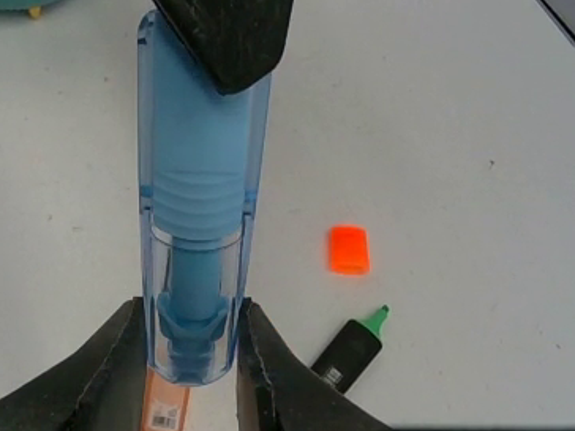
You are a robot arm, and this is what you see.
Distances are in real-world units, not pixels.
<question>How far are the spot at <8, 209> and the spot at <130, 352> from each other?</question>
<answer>Roughly 31.2 centimeters.</answer>
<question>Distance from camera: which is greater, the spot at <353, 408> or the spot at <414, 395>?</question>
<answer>The spot at <414, 395>.</answer>
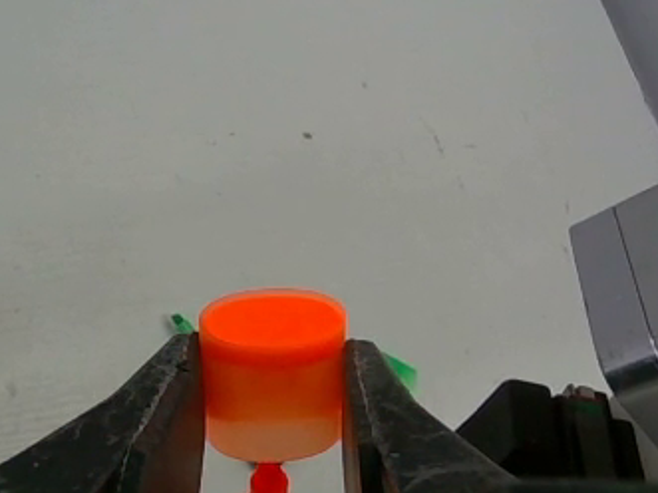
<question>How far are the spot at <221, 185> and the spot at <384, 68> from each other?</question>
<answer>Roughly 18.0 centimeters.</answer>
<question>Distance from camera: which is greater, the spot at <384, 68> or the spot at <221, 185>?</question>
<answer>The spot at <384, 68>.</answer>
